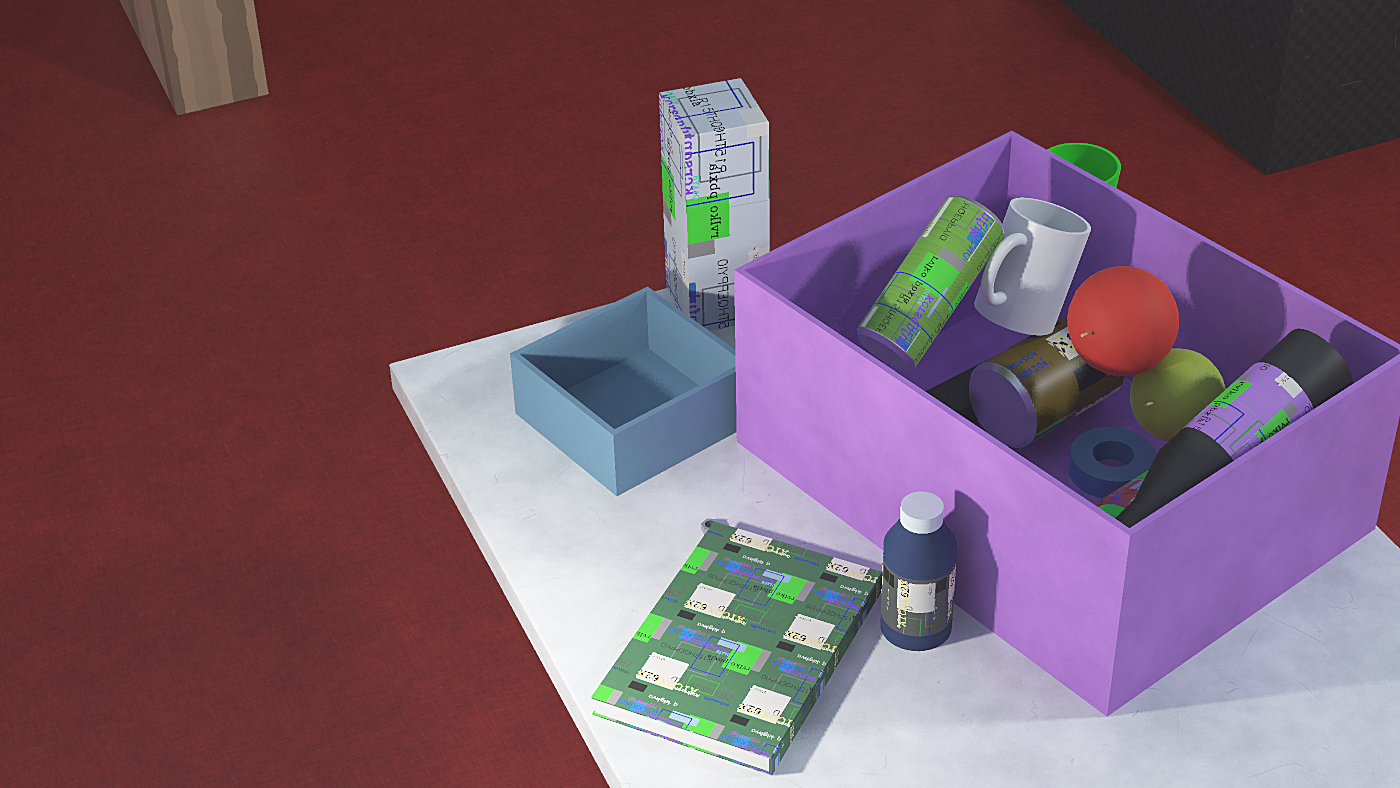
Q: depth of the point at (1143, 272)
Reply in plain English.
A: The camera's distance to the point at (1143, 272) comes out to 5.5 feet.
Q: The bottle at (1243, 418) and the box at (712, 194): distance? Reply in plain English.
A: The segment joining the bottle at (1243, 418) and the box at (712, 194) has a length of 1.6 feet.
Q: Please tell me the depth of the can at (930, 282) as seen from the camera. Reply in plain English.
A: The range from the camera to the can at (930, 282) is 5.6 feet.
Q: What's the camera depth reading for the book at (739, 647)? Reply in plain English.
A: Looking through the camera, the book at (739, 647) is about 5.4 feet away.
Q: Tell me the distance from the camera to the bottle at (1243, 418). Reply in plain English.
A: The camera is separated from the bottle at (1243, 418) by 5.3 feet.
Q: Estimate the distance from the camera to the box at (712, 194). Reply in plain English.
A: The camera is separated from the box at (712, 194) by 6.1 feet.
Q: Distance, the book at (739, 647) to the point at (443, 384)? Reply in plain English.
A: A string stretched from the book at (739, 647) to the point at (443, 384) would measure 1.4 feet.
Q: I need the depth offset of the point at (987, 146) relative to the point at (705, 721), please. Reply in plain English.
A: The extra depth of the point at (987, 146) over the point at (705, 721) is 0.9 feet.
